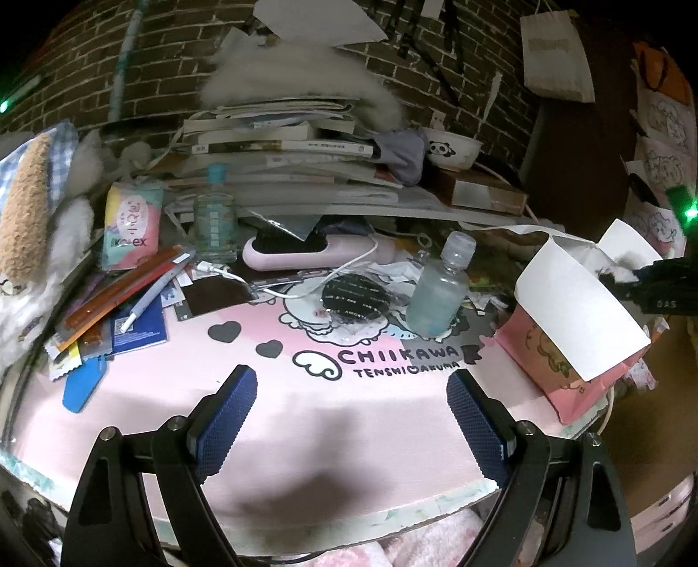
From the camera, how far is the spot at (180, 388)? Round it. I'd estimate 0.16 m.
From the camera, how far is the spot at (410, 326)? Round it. I'd estimate 0.26 m.
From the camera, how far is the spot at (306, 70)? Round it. I'd estimate 0.32 m.
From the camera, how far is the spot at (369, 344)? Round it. I'd estimate 0.24 m.
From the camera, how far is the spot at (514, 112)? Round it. I'd estimate 0.57 m.
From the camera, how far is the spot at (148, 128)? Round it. I'd estimate 0.41 m.
